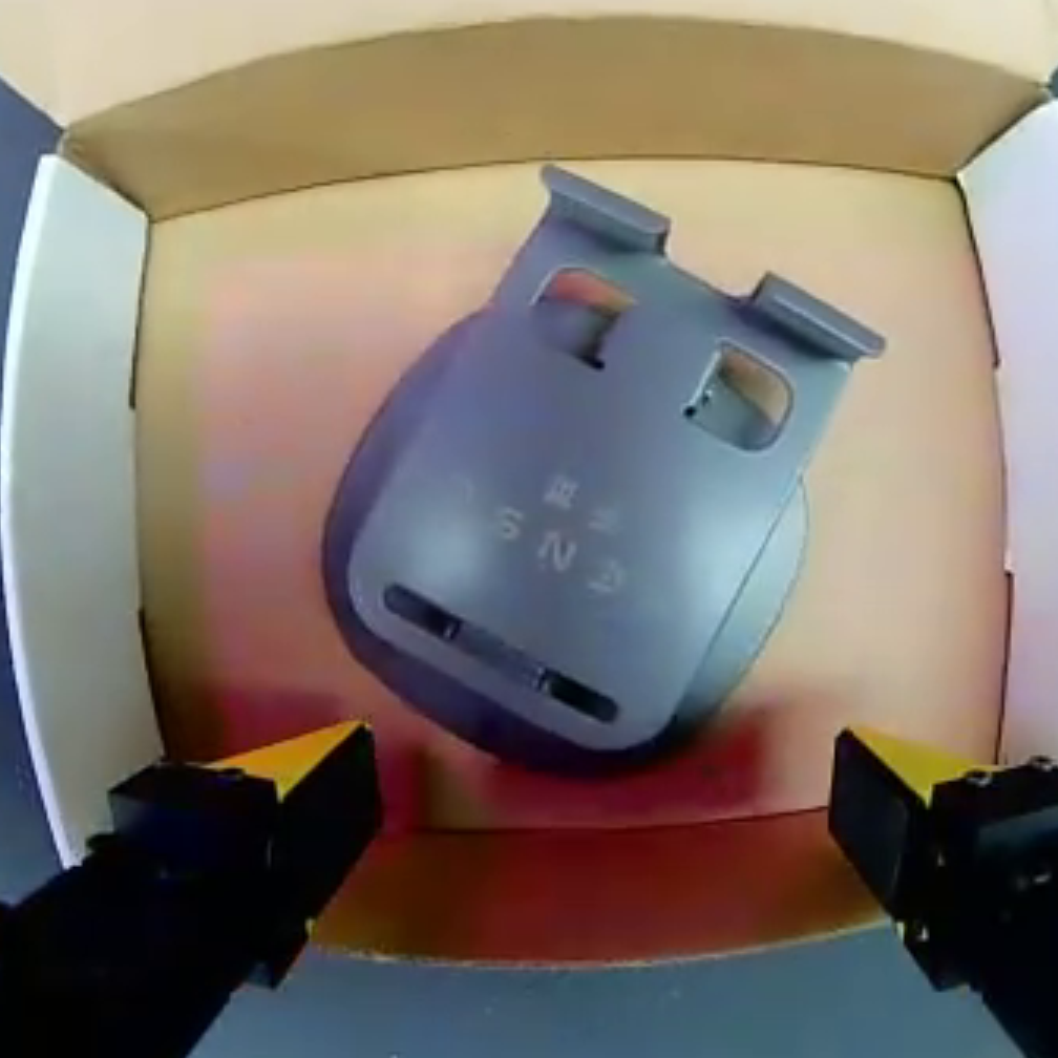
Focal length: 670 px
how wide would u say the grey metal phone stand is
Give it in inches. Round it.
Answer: 3
